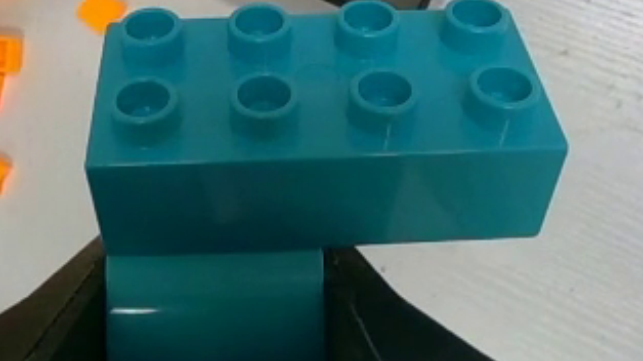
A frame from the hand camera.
1. What's the end-to-end length of the small teal block at (x=265, y=132)?
[A] 10.8 inches
[B] 6.7 inches
[C] 4.1 inches
[D] 2.6 inches
D
2. How far into the scene is the small teal block at (x=265, y=132), counting from the camera?
[A] 4.3 inches
[B] 6.8 inches
A
